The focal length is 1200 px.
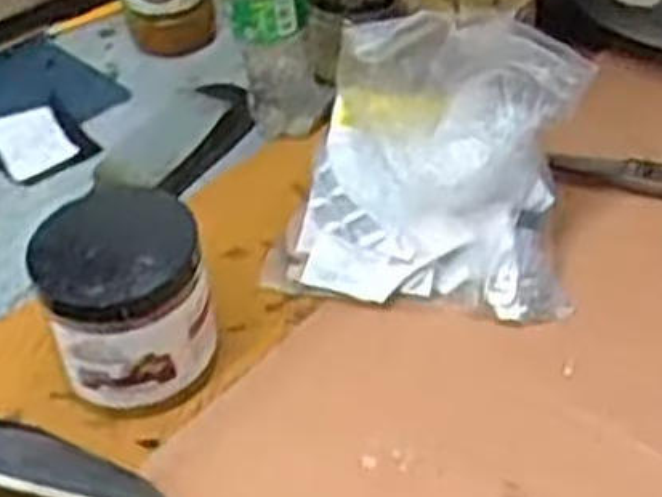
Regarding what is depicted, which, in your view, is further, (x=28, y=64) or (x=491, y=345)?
(x=28, y=64)

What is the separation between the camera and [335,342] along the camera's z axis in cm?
70.6

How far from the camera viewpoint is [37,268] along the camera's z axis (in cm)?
63.6

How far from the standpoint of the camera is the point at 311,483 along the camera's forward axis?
0.64m

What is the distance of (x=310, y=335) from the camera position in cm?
71.1

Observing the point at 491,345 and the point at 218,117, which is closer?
the point at 491,345

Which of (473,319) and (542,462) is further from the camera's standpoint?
(473,319)

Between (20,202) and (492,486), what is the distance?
38.5 cm

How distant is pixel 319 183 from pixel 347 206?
0.03 meters

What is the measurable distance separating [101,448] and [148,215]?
5.09 inches

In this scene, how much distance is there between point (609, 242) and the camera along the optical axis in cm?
75.2

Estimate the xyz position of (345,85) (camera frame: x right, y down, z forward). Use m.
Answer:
(0.009, -0.107, 0.780)

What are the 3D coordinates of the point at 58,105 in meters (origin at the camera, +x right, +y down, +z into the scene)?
(-0.206, -0.109, 0.905)

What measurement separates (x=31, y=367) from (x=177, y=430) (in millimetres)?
108

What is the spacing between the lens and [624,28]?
835 millimetres

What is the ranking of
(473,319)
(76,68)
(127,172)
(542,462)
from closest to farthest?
(542,462), (473,319), (127,172), (76,68)

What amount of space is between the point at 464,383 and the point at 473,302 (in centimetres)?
5.9

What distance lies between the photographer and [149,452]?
66.1 centimetres

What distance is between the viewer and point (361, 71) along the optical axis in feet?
2.52

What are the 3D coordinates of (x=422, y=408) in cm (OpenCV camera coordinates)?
(5.0, 8.7, 66.8)

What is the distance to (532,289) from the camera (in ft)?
2.33

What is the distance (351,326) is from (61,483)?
0.635 ft

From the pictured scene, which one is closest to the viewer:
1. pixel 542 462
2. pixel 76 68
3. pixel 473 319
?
pixel 542 462
